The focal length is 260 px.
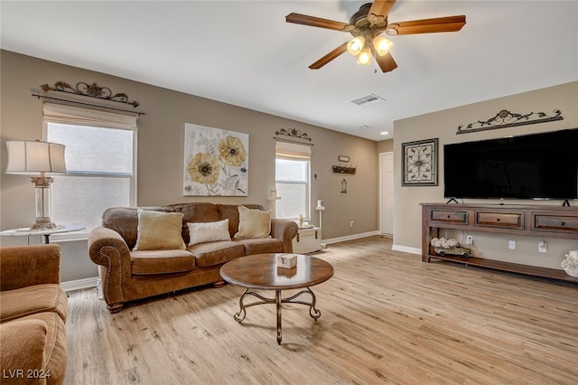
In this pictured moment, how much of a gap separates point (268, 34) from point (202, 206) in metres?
2.22

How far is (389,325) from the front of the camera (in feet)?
6.91

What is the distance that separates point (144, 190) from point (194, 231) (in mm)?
873

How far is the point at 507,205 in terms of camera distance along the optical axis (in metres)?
3.55

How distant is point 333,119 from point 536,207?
3231mm

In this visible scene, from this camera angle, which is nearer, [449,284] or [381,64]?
[381,64]

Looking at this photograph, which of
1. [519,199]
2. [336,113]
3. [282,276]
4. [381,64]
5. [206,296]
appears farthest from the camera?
[336,113]

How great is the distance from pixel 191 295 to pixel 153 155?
74.0 inches

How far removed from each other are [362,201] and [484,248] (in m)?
2.81

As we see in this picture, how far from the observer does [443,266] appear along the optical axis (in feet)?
12.7

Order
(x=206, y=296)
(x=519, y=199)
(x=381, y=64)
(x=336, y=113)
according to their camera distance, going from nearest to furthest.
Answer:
(x=381, y=64) → (x=206, y=296) → (x=519, y=199) → (x=336, y=113)

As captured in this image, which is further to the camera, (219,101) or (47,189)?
(219,101)

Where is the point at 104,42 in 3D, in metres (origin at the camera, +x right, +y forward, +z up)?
(-1.75, 2.45, 1.42)

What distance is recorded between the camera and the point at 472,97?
3.78m

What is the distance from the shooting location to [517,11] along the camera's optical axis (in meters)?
2.00

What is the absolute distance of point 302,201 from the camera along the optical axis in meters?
5.21

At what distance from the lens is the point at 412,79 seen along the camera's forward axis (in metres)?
3.18

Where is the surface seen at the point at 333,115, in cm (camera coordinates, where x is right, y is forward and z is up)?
(81, 467, 140)

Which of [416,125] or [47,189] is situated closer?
[47,189]

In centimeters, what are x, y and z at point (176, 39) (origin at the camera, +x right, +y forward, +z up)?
(-105, 239, 142)

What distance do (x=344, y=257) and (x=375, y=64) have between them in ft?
9.64

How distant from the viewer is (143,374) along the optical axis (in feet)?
5.01

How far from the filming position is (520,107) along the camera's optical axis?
3604mm
